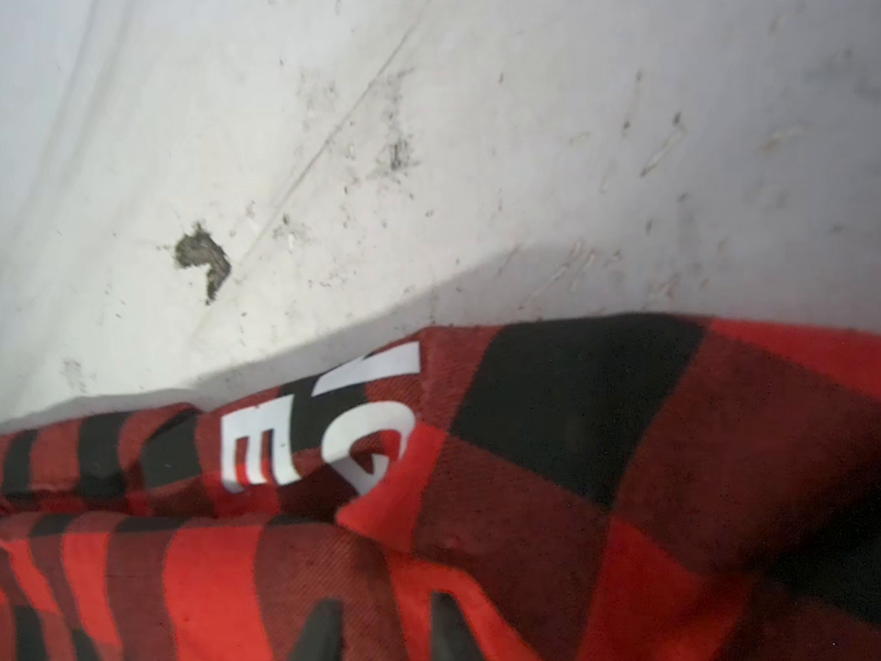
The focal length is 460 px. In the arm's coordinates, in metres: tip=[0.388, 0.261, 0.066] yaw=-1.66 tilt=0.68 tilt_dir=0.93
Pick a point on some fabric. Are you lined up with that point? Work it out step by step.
Fabric: at (726, 520)
Where the gripper would land if it went straight down: (409, 589)
Gap right in the image ~ 0.056 m
Gap up in the image ~ 0.026 m
Image right, in the arm's axes = (cos(yaw), sin(yaw)) = (cos(-1.66), sin(-1.66)) = (-0.089, -0.996)
Image up, in the arm's axes = (-sin(yaw), cos(yaw)) = (0.996, -0.089)
Move = gap right * image right + gap up * image up = 0.056 * (-0.089, -0.996) + 0.026 * (0.996, -0.089) = (0.021, -0.058) m
Target = tip + move = (0.388, 0.261) + (0.021, -0.058) = (0.409, 0.203) m
Length of the move = sqrt(0.021**2 + (-0.058)**2) = 0.062 m
Lined up (within 0.02 m)? 0.062 >= 0.02, so no
